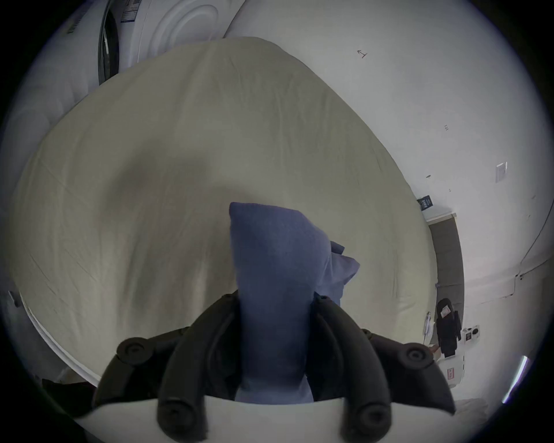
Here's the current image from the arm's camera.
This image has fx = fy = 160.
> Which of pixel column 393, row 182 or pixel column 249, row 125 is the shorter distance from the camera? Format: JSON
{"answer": "pixel column 249, row 125"}
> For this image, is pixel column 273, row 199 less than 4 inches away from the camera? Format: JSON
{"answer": false}
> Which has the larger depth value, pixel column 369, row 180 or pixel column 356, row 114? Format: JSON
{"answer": "pixel column 356, row 114"}
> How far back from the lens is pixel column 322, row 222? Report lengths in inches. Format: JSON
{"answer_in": 10.3}
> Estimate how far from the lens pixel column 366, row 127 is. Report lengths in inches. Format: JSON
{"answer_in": 28.7}
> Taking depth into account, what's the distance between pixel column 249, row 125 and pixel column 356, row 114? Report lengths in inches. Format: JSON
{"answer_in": 32.4}
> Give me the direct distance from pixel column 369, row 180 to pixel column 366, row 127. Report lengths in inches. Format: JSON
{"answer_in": 21.3}
